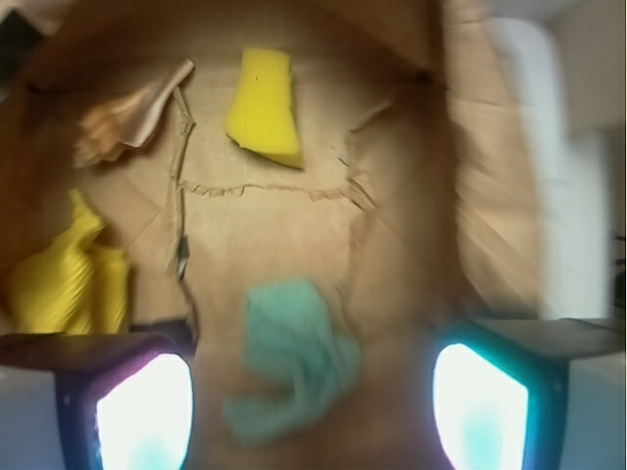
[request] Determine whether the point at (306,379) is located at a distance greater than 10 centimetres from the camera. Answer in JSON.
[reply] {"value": true}
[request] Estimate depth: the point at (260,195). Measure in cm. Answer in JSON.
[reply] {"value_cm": 19.8}
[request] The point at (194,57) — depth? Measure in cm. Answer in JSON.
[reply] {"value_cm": 19.2}
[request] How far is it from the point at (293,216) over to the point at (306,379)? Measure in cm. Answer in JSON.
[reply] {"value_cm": 9.9}
